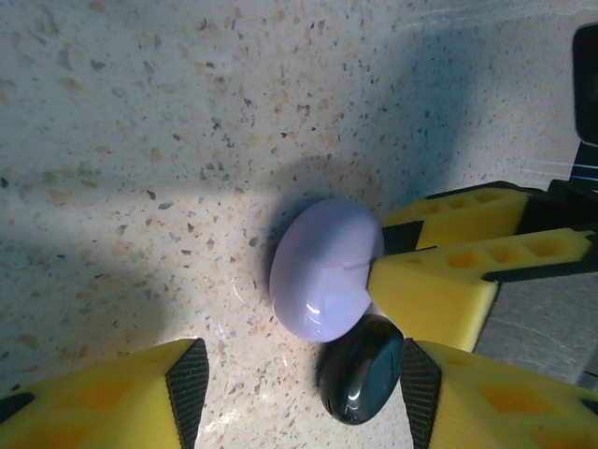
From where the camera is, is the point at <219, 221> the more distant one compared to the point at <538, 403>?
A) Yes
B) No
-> A
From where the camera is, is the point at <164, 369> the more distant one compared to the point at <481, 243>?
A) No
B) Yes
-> A
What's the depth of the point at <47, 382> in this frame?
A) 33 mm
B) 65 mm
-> B
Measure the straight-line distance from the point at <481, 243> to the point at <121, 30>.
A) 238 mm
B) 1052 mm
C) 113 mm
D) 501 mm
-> C
